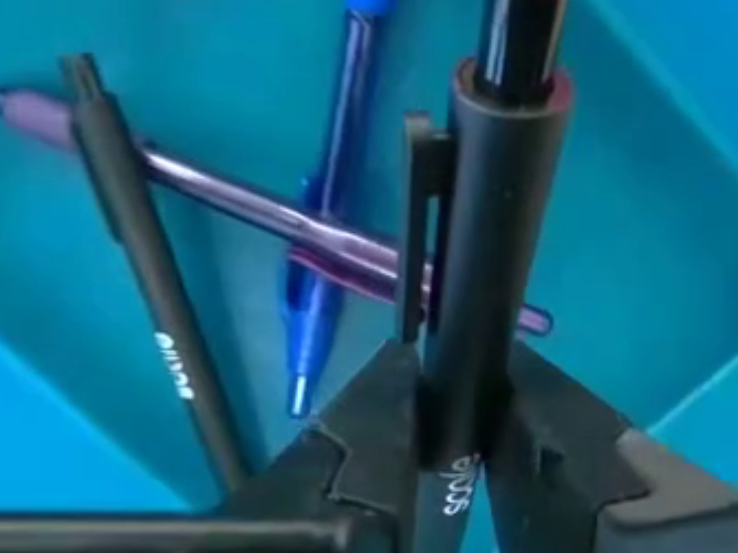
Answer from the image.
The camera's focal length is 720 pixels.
Given the black pen seen at column 501, row 89 and the purple pen seen at column 199, row 179, the farther one from the lens is the purple pen.
Judging by eye, the point at column 525, row 232 is 74 millimetres from the camera.
Depth comparison of the point at column 45, row 89 and the point at column 712, row 481: the farther is the point at column 45, row 89.
